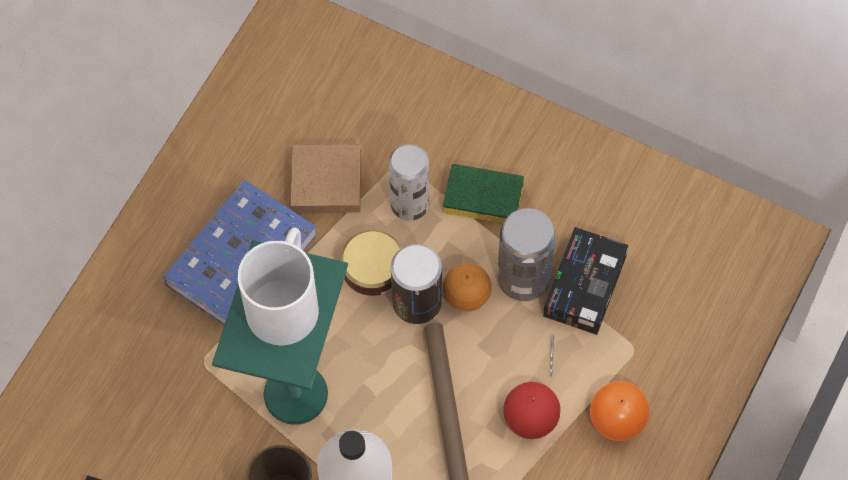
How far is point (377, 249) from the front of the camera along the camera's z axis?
8.960ft

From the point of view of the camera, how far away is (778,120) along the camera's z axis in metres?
2.835

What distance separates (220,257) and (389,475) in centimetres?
48.6

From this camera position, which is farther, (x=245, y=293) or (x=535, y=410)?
(x=535, y=410)

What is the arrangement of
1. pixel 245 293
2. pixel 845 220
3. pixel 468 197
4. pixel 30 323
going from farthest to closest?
pixel 30 323 > pixel 845 220 > pixel 468 197 > pixel 245 293

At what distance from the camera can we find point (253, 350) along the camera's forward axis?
2407 millimetres

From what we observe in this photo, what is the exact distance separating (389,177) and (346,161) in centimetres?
11.2

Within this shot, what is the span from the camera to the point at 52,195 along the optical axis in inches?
139.47

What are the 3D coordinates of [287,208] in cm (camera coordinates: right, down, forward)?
(-18.5, -4.3, 276.6)

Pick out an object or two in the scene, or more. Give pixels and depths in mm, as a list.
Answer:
- mug (279,290): 2435 mm
- box (585,280): 2705 mm

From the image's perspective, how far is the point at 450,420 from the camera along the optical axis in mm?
2640

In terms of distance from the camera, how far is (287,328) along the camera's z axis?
2.365 metres

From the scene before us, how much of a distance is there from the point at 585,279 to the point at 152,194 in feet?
1.994

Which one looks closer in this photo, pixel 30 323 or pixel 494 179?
pixel 494 179

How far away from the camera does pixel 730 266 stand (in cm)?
275.8

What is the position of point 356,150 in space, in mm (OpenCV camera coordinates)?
(-93, -123, 2806)

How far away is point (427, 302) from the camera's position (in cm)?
265.9

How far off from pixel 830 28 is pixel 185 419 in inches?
38.25
